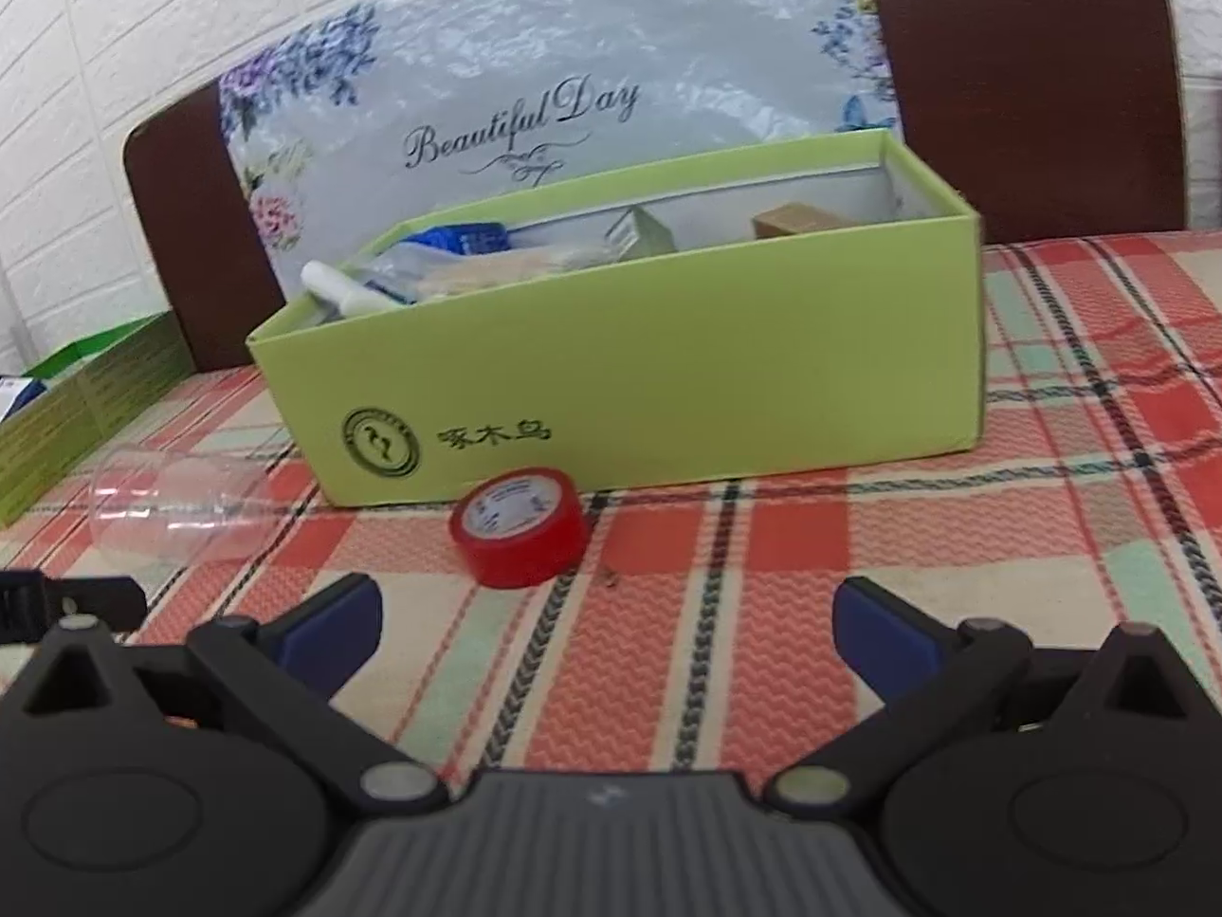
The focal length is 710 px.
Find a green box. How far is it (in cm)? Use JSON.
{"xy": [837, 347], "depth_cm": 21.5}
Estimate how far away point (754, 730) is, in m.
0.157
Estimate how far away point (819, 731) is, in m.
0.151
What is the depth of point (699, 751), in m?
0.155
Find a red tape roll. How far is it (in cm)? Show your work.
Pixel: (520, 527)
Edges: (462, 554), (580, 503)
Size in the image = √((580 - 462)² + (554 - 503)²) = 129 px
Actual size ≈ 4.3 cm
Distance from the camera = focal length · actual size / size in the image = 710 · 4.3 / 129 = 23.7 cm
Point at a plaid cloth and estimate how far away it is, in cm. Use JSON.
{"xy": [1163, 467], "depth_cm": 18.5}
